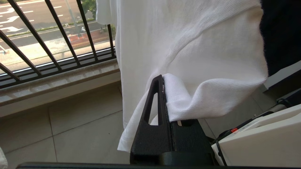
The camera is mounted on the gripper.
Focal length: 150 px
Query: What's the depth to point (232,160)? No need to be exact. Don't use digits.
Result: Thirty-six centimetres
